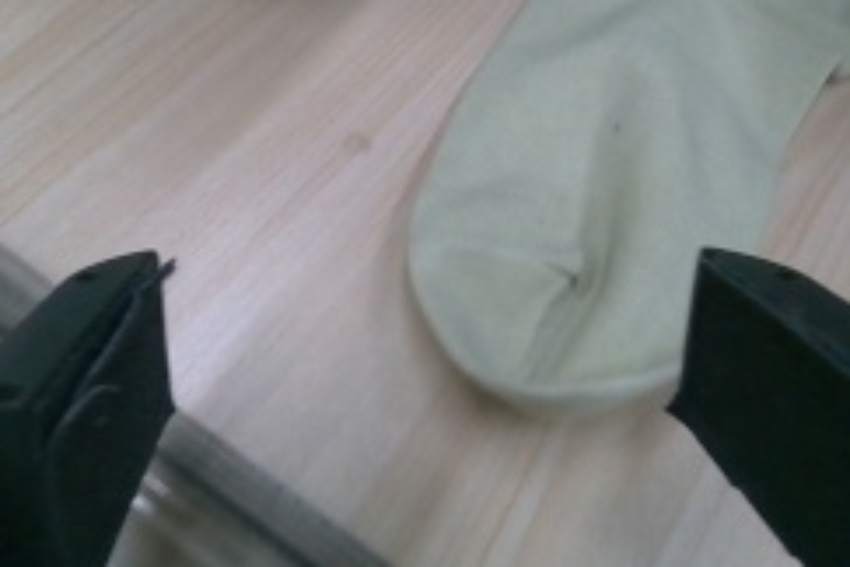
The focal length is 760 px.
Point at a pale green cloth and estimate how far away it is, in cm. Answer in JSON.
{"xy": [704, 5], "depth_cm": 20.8}
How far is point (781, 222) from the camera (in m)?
0.17
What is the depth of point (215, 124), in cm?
15.9
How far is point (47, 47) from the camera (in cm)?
16.1
